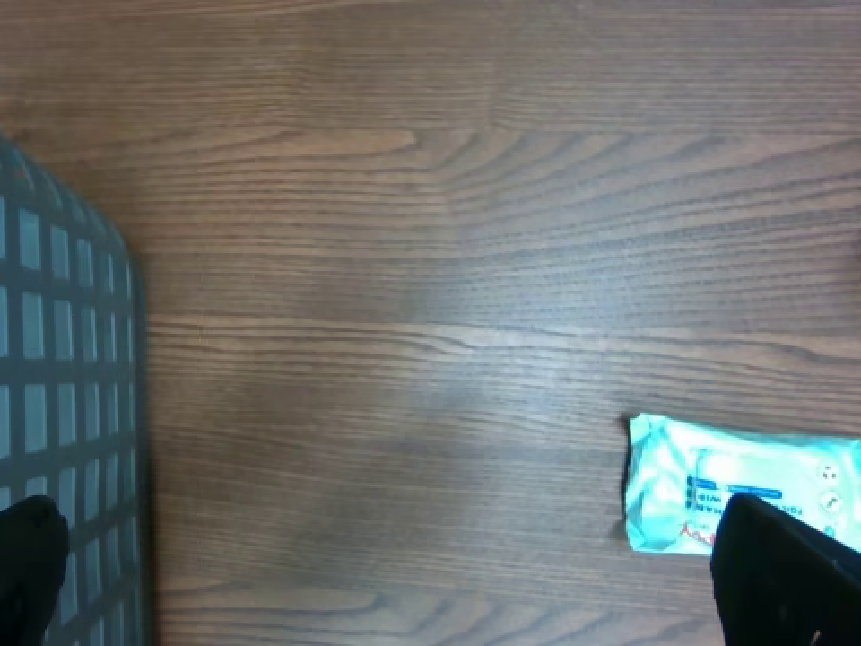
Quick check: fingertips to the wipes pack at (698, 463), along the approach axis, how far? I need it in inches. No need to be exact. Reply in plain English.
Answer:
The along-axis distance from the fingertips to the wipes pack works out to 7 in.
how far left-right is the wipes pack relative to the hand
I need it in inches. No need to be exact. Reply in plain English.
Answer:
Taken left-right from the claw, the wipes pack is located 7 in right.
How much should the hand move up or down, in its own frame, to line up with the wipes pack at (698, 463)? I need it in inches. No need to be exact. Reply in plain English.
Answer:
The gripper's vertical error to the wipes pack at (698, 463), expressed in its own frame, is 5 in down.
